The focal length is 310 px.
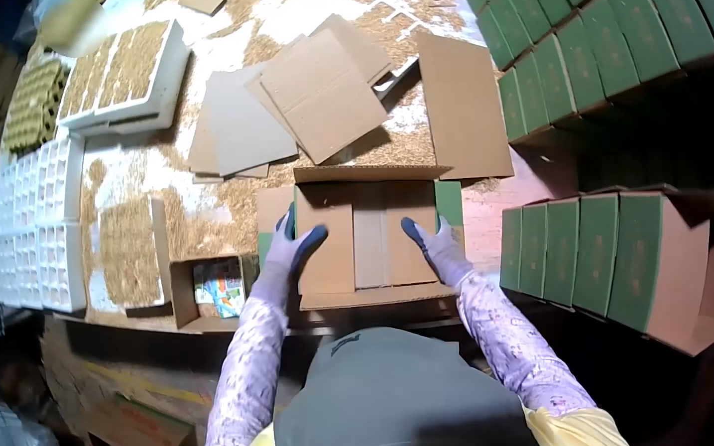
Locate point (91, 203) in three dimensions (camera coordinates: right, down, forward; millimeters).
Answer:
(-713, -69, 587)

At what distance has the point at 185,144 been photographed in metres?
0.63

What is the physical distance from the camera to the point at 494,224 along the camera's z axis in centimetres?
70.2

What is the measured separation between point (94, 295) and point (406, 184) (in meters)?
0.83

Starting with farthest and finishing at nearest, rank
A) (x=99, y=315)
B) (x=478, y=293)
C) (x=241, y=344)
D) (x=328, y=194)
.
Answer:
(x=99, y=315) > (x=328, y=194) > (x=478, y=293) > (x=241, y=344)

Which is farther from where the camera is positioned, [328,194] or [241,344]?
[328,194]

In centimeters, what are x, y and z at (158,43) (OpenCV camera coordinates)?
(-44.8, -41.2, 49.2)

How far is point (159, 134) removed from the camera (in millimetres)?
632

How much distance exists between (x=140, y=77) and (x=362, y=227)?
0.58 metres

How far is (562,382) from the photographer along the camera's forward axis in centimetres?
25.9

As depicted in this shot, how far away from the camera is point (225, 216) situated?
0.64 m

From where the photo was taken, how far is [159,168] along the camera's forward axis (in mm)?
627

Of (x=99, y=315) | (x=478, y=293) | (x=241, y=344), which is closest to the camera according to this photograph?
(x=241, y=344)

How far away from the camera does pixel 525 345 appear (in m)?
0.34

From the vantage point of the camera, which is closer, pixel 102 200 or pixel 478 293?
pixel 478 293

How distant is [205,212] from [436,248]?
1.635 feet

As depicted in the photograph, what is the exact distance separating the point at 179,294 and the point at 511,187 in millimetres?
807

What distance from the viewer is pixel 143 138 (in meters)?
0.63

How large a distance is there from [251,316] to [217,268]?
0.792ft

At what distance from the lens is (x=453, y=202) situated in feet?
2.11

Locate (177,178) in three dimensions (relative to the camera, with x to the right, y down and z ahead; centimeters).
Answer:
(-42.4, -11.2, 63.0)

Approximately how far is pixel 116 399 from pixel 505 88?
235.3cm

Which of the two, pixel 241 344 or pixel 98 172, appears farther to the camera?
pixel 98 172
